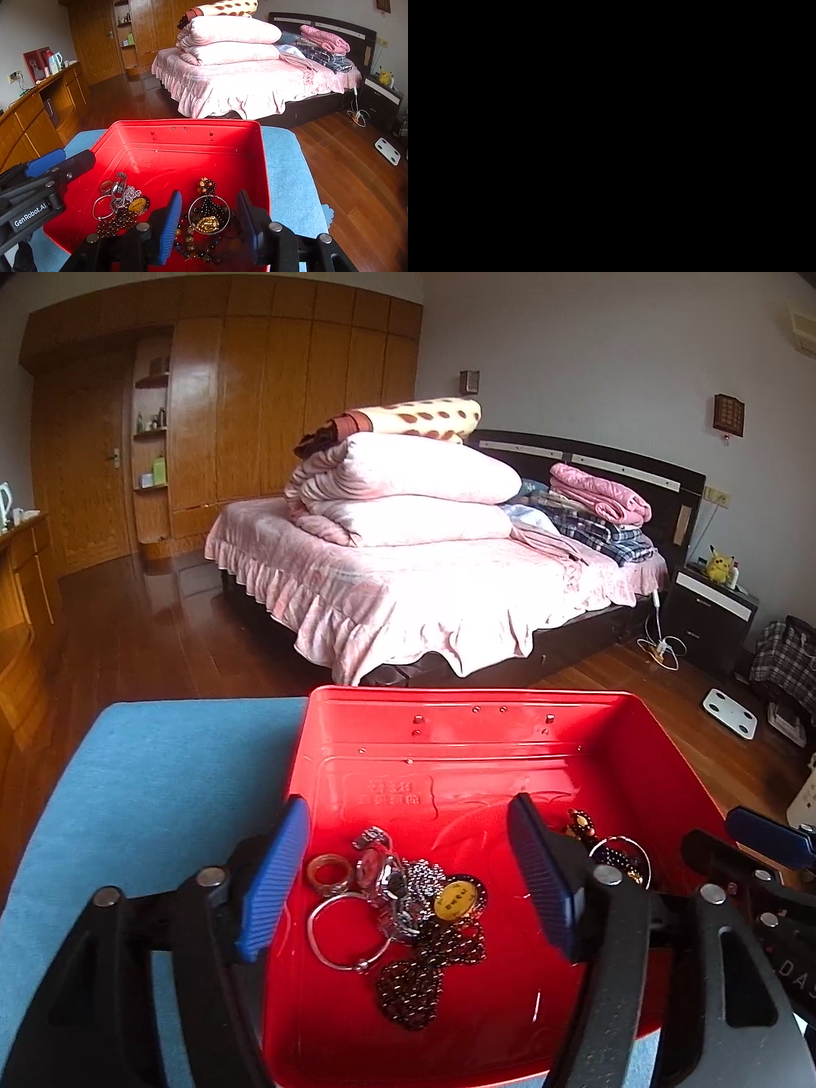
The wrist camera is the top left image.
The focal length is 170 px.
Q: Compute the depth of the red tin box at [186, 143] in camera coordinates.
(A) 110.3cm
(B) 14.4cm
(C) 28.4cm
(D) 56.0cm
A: (C)
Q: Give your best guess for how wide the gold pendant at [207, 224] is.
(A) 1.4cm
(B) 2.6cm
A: (B)
